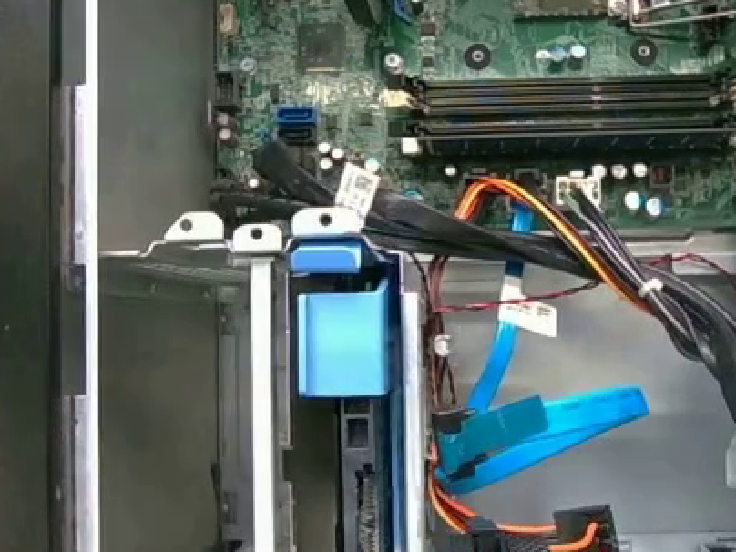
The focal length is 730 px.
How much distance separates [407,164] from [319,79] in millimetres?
57

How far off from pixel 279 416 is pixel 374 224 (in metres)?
0.09

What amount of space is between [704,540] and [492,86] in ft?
0.75

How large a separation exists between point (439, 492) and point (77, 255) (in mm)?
134

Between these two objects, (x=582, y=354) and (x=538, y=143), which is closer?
(x=538, y=143)

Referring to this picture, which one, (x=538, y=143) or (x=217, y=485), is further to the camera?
(x=217, y=485)

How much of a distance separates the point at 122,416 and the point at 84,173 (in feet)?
0.31

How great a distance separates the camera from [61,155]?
0.18 meters

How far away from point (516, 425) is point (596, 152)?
14.4 centimetres

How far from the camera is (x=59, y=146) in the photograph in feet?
0.60

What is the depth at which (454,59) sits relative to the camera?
0.33m

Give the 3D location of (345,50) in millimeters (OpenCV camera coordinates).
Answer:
(-10, -103, 334)

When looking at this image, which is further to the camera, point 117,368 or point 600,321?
point 600,321

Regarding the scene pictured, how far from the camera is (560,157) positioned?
1.019 feet

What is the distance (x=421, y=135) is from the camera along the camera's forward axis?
31.0cm

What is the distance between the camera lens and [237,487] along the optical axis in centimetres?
34.2

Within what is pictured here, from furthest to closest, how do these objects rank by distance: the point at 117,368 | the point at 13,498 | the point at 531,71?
the point at 531,71 → the point at 117,368 → the point at 13,498

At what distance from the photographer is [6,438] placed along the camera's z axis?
0.18 meters

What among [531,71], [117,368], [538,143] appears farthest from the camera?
[531,71]

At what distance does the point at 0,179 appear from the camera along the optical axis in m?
0.18

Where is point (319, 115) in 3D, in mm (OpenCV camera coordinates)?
(-21, -72, 333)

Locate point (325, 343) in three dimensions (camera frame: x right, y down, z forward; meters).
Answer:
(-0.010, 0.017, 0.185)

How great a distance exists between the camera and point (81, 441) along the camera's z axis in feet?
0.60
